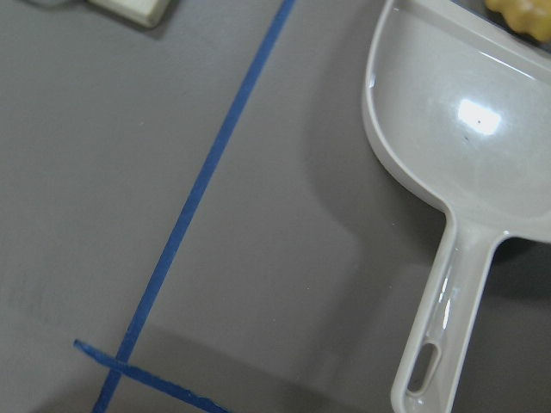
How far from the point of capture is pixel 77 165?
30.9 cm

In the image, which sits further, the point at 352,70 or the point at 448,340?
the point at 352,70

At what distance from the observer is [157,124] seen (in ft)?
1.02

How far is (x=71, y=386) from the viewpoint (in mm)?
297

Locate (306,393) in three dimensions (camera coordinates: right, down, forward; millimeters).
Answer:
(23, 139, 300)

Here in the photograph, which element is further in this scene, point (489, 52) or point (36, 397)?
point (489, 52)

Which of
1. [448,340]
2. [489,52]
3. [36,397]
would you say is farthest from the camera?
[489,52]

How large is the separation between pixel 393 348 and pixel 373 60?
0.22 m

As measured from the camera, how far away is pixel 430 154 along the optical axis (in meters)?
0.31

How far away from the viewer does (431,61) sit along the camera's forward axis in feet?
1.04

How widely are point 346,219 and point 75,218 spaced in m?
0.21

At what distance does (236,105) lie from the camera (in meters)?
0.32

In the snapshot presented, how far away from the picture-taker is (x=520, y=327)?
30.7 centimetres

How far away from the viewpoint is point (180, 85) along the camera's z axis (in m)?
0.32

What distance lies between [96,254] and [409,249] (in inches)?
9.41

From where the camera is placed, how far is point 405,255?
1.012ft

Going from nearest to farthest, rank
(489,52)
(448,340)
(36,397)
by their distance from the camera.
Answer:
(448,340) → (36,397) → (489,52)

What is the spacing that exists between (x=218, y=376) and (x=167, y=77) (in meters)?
0.23

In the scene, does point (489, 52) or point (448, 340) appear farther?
point (489, 52)

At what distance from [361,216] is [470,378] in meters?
0.15

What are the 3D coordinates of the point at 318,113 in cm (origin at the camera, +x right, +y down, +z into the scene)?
(3.4, -7.5, 31.5)

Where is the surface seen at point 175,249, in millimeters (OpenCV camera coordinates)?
(-77, 31, 306)

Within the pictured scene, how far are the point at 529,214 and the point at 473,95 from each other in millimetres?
104
